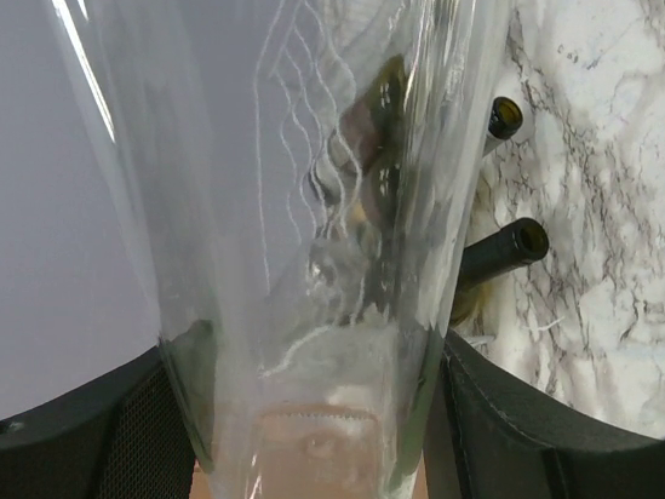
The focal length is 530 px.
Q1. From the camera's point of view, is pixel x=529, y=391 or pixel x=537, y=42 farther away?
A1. pixel x=537, y=42

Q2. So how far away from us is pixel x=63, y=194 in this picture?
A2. about 659 millimeters

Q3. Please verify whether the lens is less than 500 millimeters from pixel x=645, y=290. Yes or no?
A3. yes

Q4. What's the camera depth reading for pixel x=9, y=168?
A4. about 639 millimeters

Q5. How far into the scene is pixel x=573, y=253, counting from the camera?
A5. about 352 millimeters

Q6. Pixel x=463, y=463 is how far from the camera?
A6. about 91 millimeters

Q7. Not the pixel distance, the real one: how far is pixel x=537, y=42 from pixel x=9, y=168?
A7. about 601 millimeters

